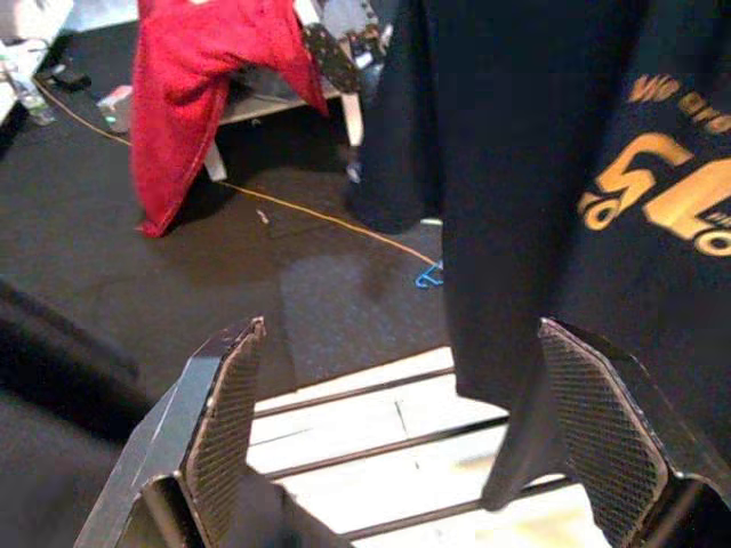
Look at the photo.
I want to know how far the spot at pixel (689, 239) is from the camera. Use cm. about 28.5 centimetres
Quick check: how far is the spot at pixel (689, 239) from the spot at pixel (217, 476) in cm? about 31.1 centimetres
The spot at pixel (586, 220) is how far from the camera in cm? about 32.4 centimetres
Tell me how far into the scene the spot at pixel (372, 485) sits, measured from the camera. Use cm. about 89.4 centimetres
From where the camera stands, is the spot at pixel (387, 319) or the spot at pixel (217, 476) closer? the spot at pixel (217, 476)
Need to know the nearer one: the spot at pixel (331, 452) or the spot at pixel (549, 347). the spot at pixel (549, 347)
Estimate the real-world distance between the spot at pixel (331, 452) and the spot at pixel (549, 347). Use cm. about 92.2 centimetres
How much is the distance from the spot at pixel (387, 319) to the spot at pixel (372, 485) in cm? about 40.9 centimetres
